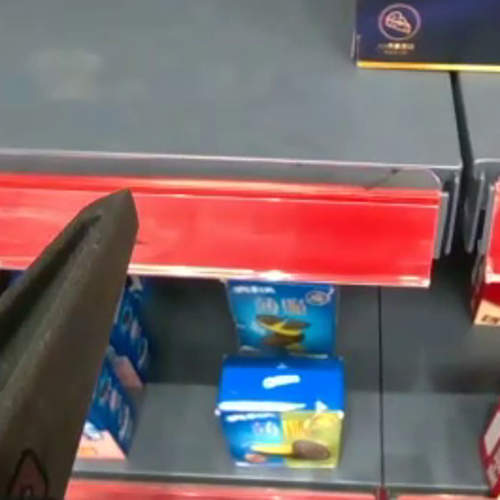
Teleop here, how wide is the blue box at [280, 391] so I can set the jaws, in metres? 0.096 m.
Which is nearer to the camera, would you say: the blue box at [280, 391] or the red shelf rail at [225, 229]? The red shelf rail.
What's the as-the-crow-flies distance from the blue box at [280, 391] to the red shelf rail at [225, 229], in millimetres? 265 mm.
